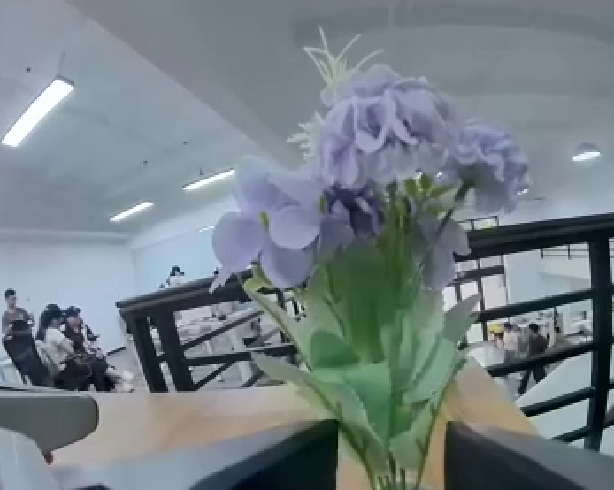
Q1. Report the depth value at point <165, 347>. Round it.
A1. ~85 centimetres

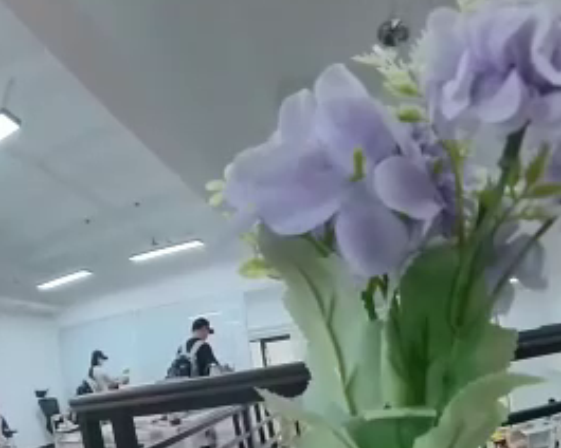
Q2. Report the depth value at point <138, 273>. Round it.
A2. ~567 centimetres

